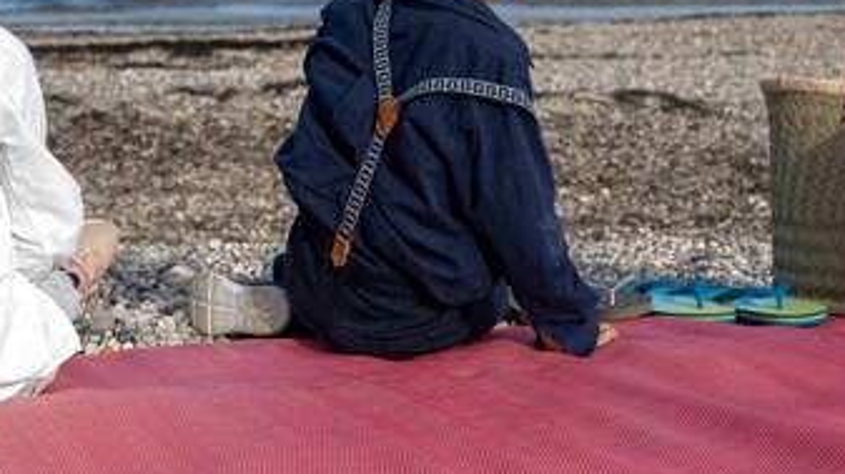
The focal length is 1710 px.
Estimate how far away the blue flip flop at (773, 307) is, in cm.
502.9
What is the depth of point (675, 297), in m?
5.174
